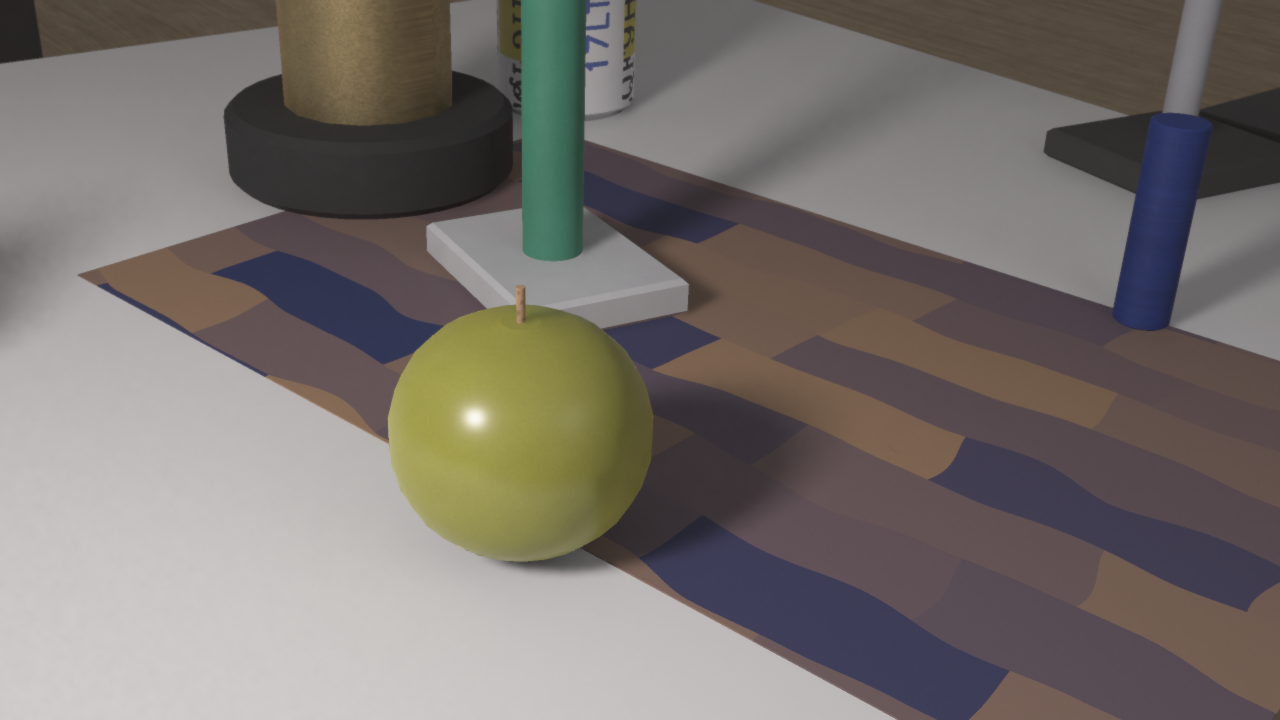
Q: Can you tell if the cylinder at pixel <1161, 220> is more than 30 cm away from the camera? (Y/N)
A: Y.
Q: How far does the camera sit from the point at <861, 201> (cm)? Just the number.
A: 67.1
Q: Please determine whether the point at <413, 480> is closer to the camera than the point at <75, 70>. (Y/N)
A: Y.
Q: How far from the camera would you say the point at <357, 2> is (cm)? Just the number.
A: 61.0
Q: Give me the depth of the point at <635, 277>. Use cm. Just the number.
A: 54.6
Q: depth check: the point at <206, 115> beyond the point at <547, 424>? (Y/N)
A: Y.
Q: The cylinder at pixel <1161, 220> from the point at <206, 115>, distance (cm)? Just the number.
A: 47.9
